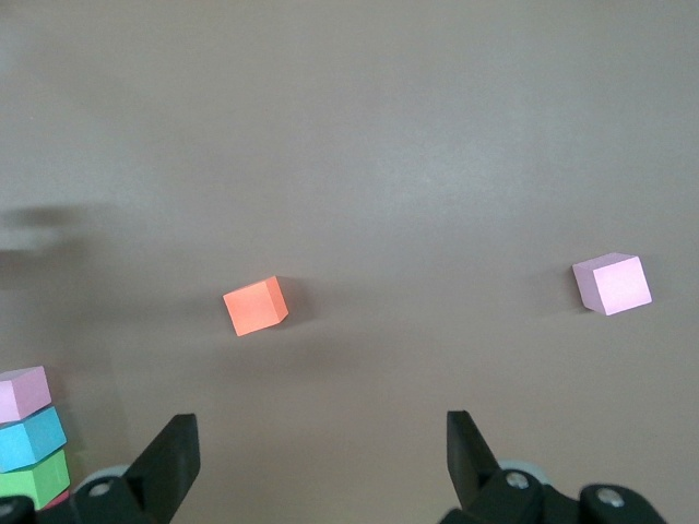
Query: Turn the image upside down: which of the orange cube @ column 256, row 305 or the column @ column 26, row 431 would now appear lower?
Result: the orange cube
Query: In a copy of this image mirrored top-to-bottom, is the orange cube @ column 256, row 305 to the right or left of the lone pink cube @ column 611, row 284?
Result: left
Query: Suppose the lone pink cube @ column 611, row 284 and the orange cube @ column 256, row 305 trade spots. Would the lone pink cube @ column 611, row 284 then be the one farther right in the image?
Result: no
